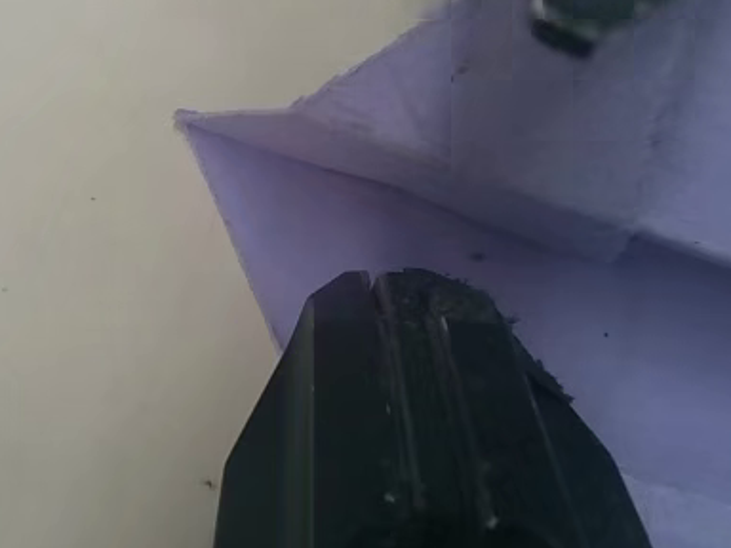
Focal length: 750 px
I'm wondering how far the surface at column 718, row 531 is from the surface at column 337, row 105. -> 67 millimetres.
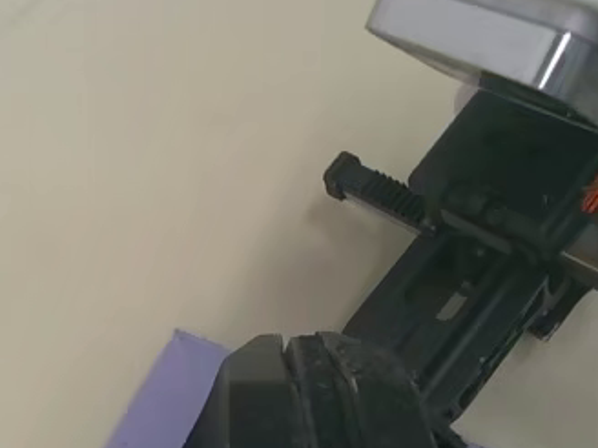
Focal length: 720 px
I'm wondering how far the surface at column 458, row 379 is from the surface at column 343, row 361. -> 88 millimetres.
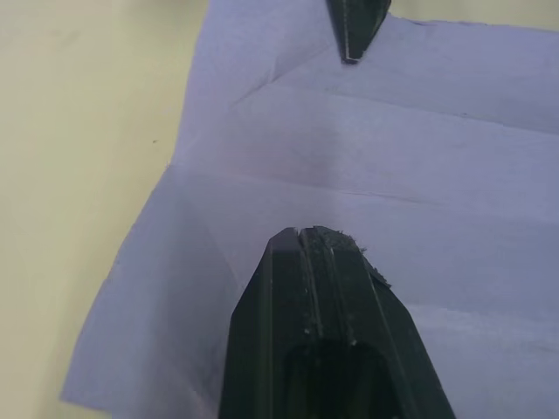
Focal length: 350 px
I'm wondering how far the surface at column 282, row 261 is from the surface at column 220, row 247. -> 30 millimetres.
